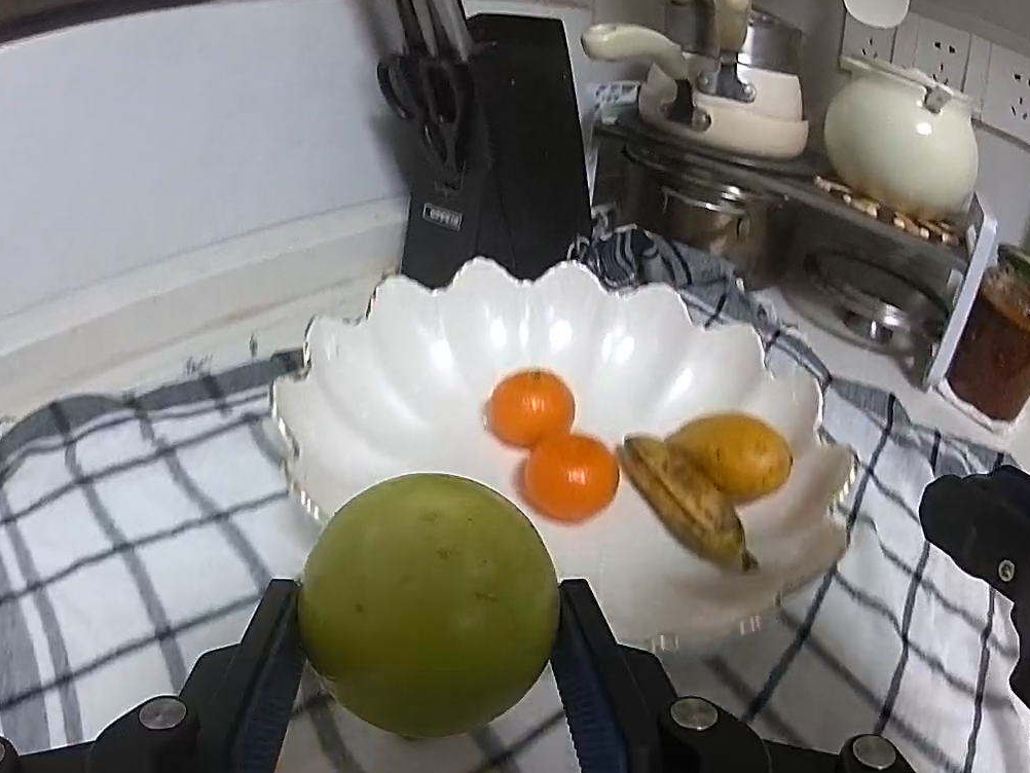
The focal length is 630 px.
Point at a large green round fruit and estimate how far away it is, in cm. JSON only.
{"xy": [430, 610], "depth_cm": 9.3}
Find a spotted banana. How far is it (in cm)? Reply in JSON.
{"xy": [692, 502], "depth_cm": 28.8}
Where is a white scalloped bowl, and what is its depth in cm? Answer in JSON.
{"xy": [435, 353], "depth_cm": 38.4}
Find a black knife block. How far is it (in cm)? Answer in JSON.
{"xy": [517, 147], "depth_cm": 43.9}
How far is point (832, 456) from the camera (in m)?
0.27
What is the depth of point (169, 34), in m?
0.34
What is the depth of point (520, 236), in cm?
49.3
